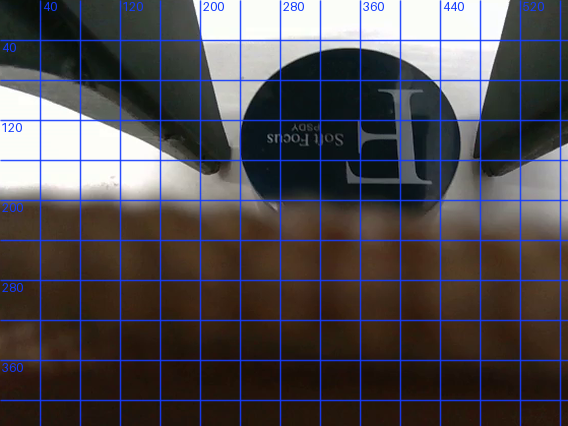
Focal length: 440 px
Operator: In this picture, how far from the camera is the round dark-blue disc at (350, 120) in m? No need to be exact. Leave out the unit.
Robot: 0.13
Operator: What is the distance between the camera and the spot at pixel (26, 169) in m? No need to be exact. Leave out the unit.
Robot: 0.16
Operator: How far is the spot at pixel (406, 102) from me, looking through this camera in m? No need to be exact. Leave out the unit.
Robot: 0.13
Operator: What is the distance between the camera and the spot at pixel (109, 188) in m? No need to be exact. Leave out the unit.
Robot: 0.16
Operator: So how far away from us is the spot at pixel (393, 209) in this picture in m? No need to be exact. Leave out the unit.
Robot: 0.11
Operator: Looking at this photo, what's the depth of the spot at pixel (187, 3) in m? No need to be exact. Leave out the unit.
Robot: 0.12
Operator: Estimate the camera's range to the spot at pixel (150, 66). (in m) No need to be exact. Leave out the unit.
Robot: 0.09
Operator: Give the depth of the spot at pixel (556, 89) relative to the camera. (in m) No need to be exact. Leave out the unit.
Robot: 0.09
